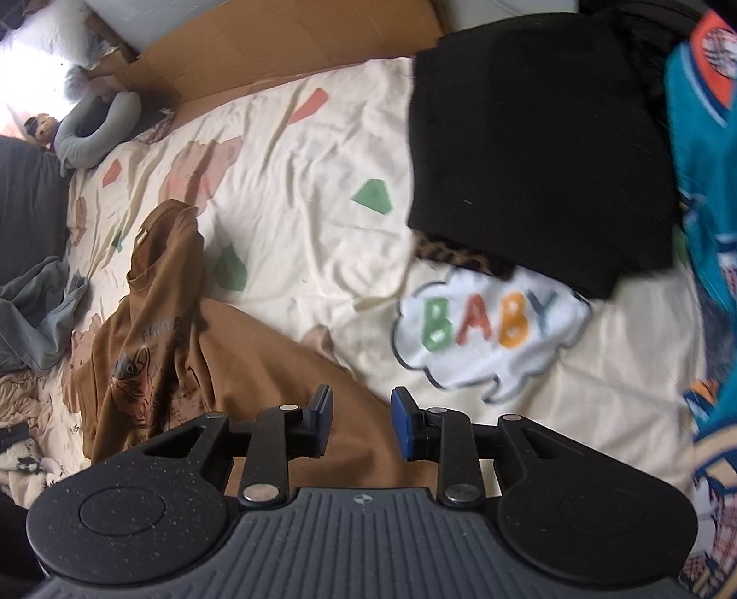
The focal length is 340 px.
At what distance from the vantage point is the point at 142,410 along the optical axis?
15.14 inches

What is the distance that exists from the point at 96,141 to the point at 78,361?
558mm

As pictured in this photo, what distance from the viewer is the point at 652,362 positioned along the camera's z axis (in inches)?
8.86

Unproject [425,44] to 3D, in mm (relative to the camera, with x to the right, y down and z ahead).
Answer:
(98, -427, 414)

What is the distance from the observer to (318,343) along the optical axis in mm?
325

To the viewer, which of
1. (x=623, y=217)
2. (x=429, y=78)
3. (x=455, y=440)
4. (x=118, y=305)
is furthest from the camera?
(x=118, y=305)

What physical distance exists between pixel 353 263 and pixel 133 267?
13.05 inches

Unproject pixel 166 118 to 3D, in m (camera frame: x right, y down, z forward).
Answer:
(-0.537, -0.531, 0.709)

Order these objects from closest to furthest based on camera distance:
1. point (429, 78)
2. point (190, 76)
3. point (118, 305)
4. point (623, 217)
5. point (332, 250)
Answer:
point (623, 217) → point (429, 78) → point (332, 250) → point (118, 305) → point (190, 76)

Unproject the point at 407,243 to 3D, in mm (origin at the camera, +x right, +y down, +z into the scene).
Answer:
(44, -70, 340)

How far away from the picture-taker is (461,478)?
6.1cm

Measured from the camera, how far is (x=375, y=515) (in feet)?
0.166

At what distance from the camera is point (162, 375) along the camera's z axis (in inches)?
14.69

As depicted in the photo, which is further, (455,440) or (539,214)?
(539,214)

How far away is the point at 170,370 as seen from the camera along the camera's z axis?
37.9cm

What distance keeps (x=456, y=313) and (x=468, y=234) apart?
72mm

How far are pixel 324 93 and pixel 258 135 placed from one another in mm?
132

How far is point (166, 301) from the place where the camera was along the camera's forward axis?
379 mm

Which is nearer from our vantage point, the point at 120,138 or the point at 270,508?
the point at 270,508

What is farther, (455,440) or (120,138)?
(120,138)

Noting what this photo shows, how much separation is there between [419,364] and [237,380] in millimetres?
190

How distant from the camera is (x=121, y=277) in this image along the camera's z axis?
0.540 metres

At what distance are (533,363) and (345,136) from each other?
0.371 m
